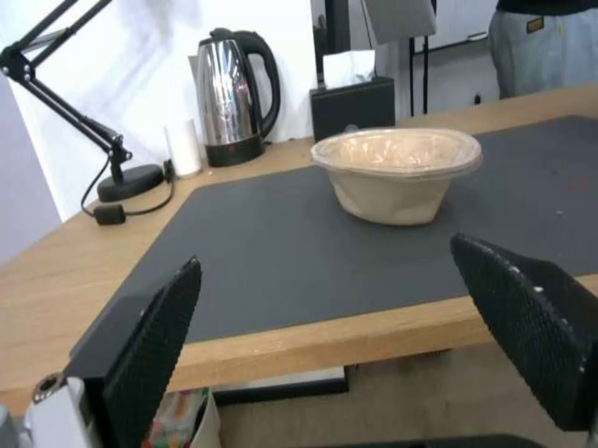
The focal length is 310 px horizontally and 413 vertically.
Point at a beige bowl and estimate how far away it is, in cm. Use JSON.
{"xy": [391, 175], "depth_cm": 29.0}
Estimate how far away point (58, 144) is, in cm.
82.0
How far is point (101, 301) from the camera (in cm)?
31.9
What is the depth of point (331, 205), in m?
0.416
